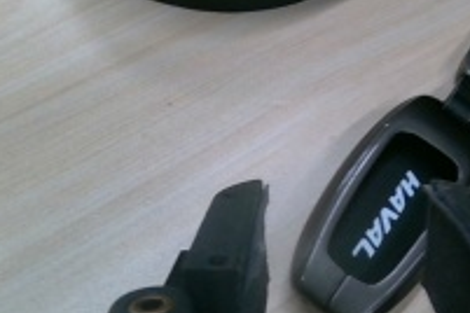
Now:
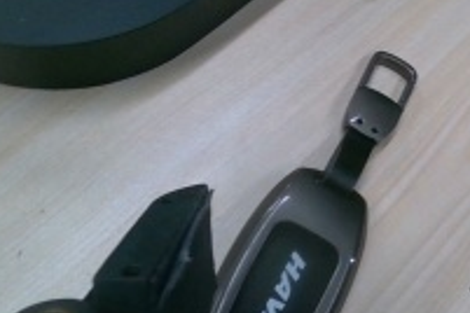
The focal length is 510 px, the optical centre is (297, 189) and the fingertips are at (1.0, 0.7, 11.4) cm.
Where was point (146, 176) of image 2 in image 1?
[268, 90]
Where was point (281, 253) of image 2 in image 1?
[396, 170]
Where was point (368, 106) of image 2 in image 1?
out of view
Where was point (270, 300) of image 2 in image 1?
[384, 208]
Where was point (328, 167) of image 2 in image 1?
[446, 100]
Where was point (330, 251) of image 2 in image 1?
[447, 173]
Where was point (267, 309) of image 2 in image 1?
[381, 216]
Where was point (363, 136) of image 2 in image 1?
out of view
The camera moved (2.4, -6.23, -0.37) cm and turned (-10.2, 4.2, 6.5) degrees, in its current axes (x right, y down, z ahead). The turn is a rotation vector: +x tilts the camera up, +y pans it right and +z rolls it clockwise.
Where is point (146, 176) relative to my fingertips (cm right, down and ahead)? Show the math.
In image 1: (268, 90)
Lens distortion: small
Without the rotation = (268, 90) rotated by (10.2, -4.2, -6.5) degrees = (211, -3)
Parallax in y = -3 - 176 = -179 px
Pixels from centre = -3 - 189 = -192 px
Depth = (focal length × move down - pixels from centre × move ahead) / parallax = (510 × (-6.23) - (-192) × (-0.37)) / (-179) = (-3177.3 - 71.04) / (-179) = -3248.34 / (-179) = 18.1 cm
Right of the camera = (x - centre x) × depth / focal length = (146 - 297) × 18.1 / 510 = -5.4 cm
Down from the camera = (y - centre y) × depth / focal length = (176 - 189) × 18.1 / 510 = -0.5 cm
From the fingertips = (right, down, depth) - fingertips = (-5.4, -0.5, 18.1) - (1.0, 0.7, 11.4) = (-6.4, -1.2, 6.7) cm
Between the fingers? no
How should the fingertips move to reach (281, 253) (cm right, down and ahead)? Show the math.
In image 1: (396, 170)
Lens distortion: small
Without the rotation = (396, 170) rotated by (10.2, -4.2, -6.5) degrees = (352, 69)
Parallax in y = 69 - 253 = -184 px
Pixels from centre = 69 - 189 = -120 px
Depth = (focal length × move down - pixels from centre × move ahead) / parallax = (510 × (-6.23) - (-120) × (-0.37)) / (-184) = (-3177.3 - 44.4) / (-184) = -3221.7 / (-184) = 17.5 cm
Right of the camera = (x - centre x) × depth / focal length = (281 - 297) × 17.5 / 510 = -0.5 cm
Down from the camera = (y - centre y) × depth / focal length = (253 - 189) × 17.5 / 510 = 2.2 cm
From the fingertips = (right, down, depth) - fingertips = (-0.5, 2.2, 17.5) - (1.0, 0.7, 11.4) = (-1.5, 1.5, 6.1) cm
Between the fingers? no
